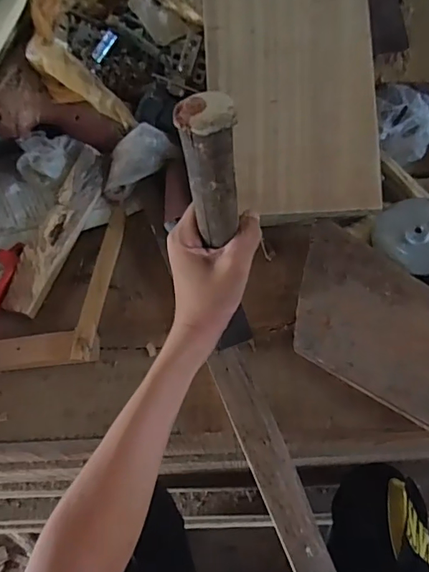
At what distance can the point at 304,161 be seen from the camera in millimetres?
536

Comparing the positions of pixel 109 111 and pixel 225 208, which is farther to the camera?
pixel 109 111

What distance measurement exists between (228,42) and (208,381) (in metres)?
0.38

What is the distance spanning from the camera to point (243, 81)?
55.7 cm

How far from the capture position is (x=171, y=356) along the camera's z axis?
0.34 metres

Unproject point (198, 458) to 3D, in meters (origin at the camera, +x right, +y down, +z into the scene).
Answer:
(-0.019, 0.203, 0.548)

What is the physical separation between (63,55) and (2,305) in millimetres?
299

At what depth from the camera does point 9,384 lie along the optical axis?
491 millimetres

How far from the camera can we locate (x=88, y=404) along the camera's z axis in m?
0.47

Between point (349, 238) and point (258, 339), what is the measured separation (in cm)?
14.6

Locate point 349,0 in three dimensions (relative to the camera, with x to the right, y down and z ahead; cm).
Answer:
(15.7, -32.8, 57.6)

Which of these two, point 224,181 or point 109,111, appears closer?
point 224,181

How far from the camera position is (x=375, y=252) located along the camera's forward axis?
0.50 metres

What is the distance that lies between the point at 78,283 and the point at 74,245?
4.9 centimetres

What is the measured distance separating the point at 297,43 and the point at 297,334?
341 millimetres

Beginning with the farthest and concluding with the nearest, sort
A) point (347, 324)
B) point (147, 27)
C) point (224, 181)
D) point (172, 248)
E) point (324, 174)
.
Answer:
point (147, 27), point (324, 174), point (347, 324), point (172, 248), point (224, 181)

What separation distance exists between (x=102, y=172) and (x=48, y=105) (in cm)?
9.7

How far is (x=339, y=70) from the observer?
0.56 m

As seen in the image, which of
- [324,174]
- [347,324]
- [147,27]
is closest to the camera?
[347,324]

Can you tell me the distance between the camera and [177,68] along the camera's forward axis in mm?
605

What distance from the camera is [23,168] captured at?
582 mm

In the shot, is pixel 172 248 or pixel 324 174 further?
pixel 324 174

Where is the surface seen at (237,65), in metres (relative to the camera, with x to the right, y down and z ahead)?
(0.027, -0.245, 0.560)
